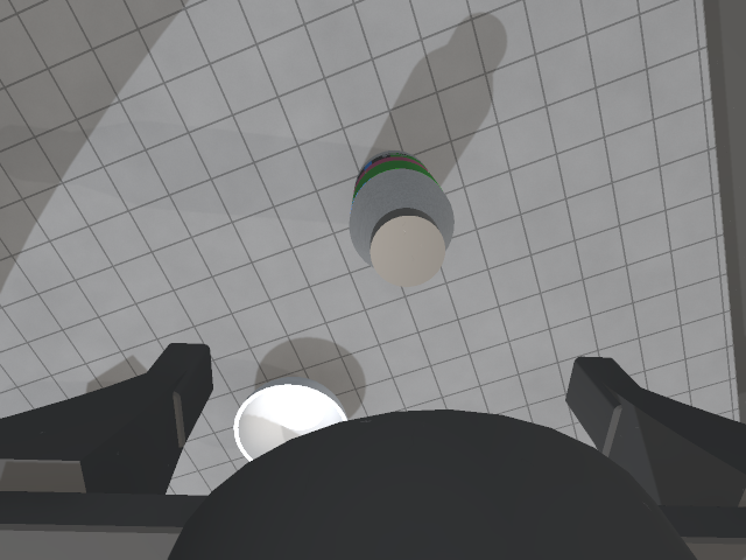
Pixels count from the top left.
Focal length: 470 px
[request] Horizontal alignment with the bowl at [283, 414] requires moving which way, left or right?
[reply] Left
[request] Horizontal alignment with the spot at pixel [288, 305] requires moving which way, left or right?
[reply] Left
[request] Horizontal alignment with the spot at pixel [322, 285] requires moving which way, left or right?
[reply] Left
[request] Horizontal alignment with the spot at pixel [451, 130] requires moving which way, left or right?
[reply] Right
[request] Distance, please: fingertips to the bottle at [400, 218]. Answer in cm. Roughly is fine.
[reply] Roughly 8 centimetres
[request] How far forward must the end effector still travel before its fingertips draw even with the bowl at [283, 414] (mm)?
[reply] Roughly 209 millimetres
